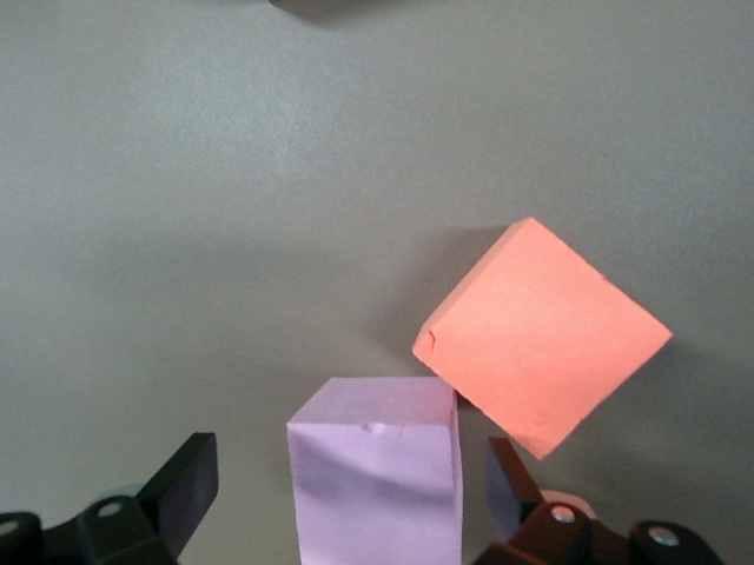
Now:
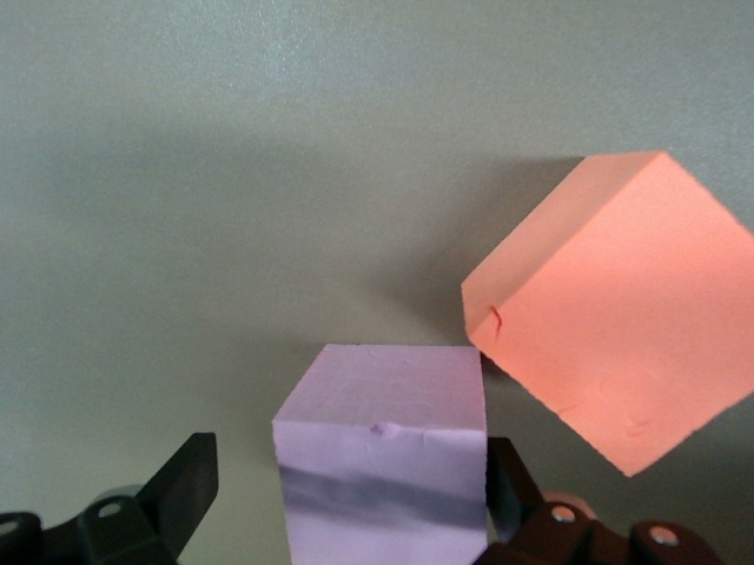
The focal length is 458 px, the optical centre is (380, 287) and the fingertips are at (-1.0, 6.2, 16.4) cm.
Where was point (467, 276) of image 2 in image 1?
[427, 317]
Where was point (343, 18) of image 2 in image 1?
[330, 130]
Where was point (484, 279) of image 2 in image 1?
[433, 315]
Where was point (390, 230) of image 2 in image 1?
[367, 283]
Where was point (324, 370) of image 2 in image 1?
[328, 393]
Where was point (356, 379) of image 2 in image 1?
[353, 398]
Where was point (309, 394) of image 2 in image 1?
[316, 408]
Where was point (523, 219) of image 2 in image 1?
[468, 272]
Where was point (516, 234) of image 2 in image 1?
[460, 283]
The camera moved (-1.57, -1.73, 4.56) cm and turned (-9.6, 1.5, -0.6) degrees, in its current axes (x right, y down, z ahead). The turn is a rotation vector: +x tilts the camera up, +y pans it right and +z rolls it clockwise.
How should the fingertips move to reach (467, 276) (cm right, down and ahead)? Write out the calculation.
Same point in image 1: (427, 317)
Lens distortion: small
Without the rotation = (427, 317) rotated by (9.6, -1.5, 0.6) degrees = (415, 241)
Disparity in x = 415 - 467 = -52 px
Pixels from centre = 415 - 380 = 35 px
Depth = (focal length * move right - pixels from centre * move ahead) / disparity = (458 * (-1.57) - 35 * 4.56) / (-52) = (-719.06 - 159.6) / (-52) = -878.66 / (-52) = 16.9 cm
Right of the camera = (x - centre x) * depth / focal length = (467 - 380) * 16.9 / 458 = 3.2 cm
Down from the camera = (y - centre y) * depth / focal length = (276 - 287) * 16.9 / 458 = -0.4 cm
From the fingertips = (right, down, depth) - fingertips = (3.2, -0.4, 16.9) - (-1.0, 6.2, 16.4) = (4.2, -6.6, 0.5) cm
Between the fingers? no
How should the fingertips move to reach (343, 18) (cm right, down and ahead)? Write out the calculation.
Same point in image 1: (330, 130)
Lens distortion: small
Without the rotation = (330, 130) rotated by (9.6, -1.5, 0.6) degrees = (316, 37)
Disparity in x = 316 - 343 = -27 px
Pixels from centre = 316 - 380 = -64 px
Depth = (focal length * move right - pixels from centre * move ahead) / disparity = (458 * (-1.57) - (-64) * 4.56) / (-27) = (-719.06 - (-291.84)) / (-27) = -427.22 / (-27) = 15.8 cm
Right of the camera = (x - centre x) * depth / focal length = (343 - 380) * 15.8 / 458 = -1.3 cm
Down from the camera = (y - centre y) * depth / focal length = (18 - 287) * 15.8 / 458 = -9.3 cm
From the fingertips = (right, down, depth) - fingertips = (-1.3, -9.3, 15.8) - (-1.0, 6.2, 16.4) = (-0.3, -15.5, -0.6) cm
Between the fingers? no
